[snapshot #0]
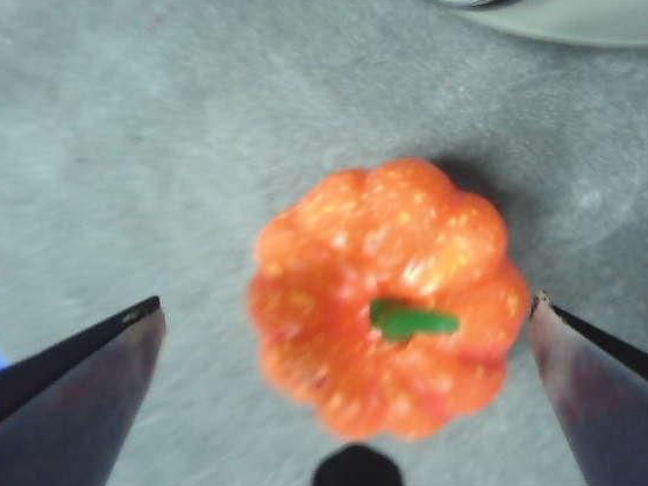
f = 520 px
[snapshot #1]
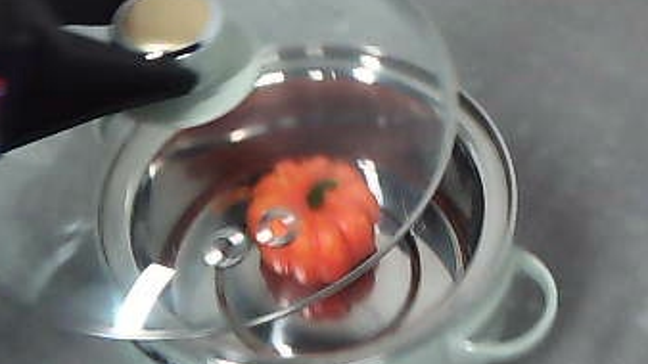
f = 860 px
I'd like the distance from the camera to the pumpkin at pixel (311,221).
50.7 cm
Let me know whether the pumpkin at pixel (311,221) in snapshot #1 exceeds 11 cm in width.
no
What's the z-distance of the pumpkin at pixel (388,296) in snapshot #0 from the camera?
14.1 cm
